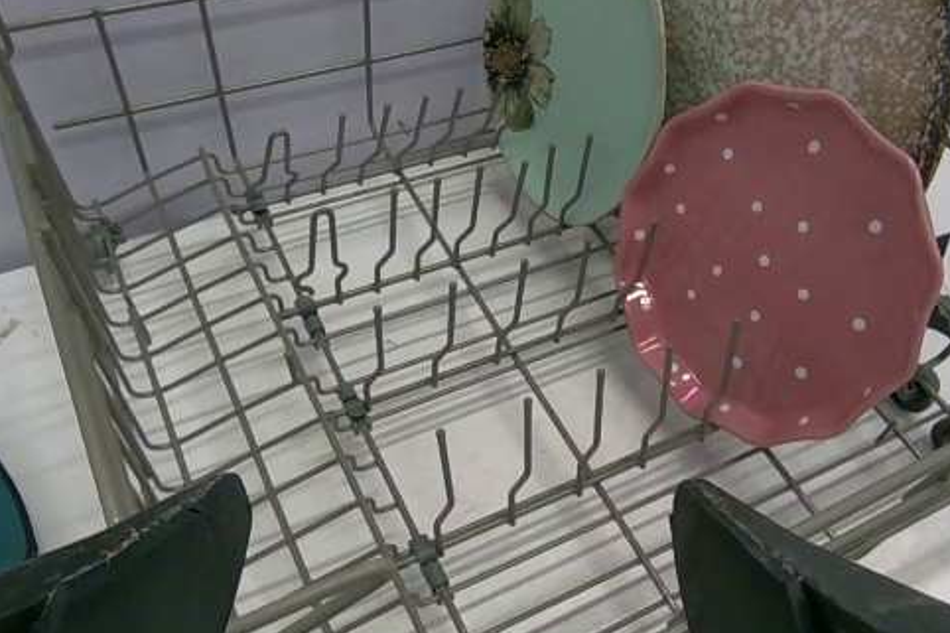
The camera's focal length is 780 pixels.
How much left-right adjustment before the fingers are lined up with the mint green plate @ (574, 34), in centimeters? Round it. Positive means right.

+6

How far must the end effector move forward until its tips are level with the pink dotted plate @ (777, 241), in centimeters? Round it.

25

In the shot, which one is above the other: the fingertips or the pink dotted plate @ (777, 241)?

the pink dotted plate @ (777, 241)

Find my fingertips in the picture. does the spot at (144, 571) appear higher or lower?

lower

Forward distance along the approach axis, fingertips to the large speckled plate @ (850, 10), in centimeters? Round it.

32

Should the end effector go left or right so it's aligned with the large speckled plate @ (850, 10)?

right

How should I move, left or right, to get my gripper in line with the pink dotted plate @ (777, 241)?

right

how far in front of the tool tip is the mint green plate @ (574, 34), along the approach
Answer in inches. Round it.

17

